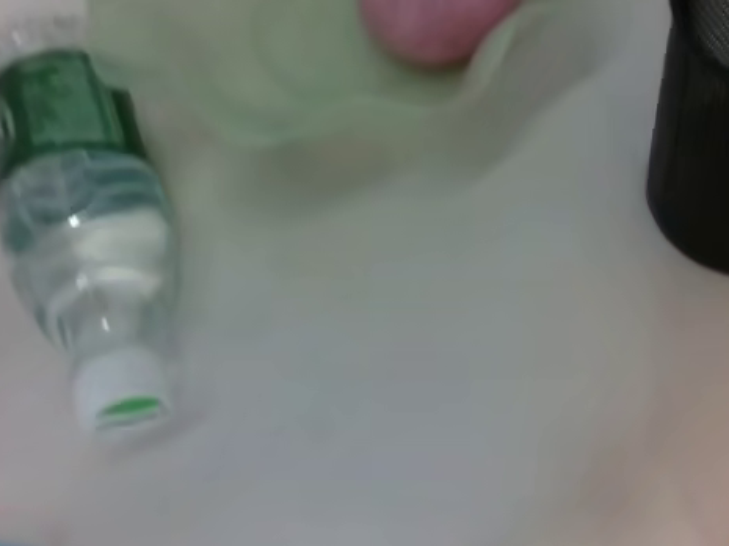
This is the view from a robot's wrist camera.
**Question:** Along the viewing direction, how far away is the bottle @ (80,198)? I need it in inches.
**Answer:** 13.2 inches

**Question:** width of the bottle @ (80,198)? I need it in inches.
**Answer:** 2.3 inches

